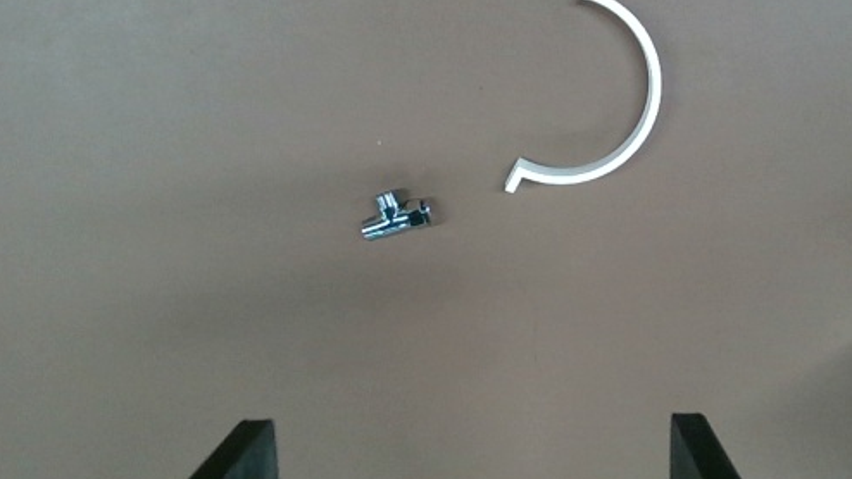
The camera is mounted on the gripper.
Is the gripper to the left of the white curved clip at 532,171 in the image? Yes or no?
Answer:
yes
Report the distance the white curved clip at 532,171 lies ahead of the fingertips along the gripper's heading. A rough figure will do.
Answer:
40 centimetres
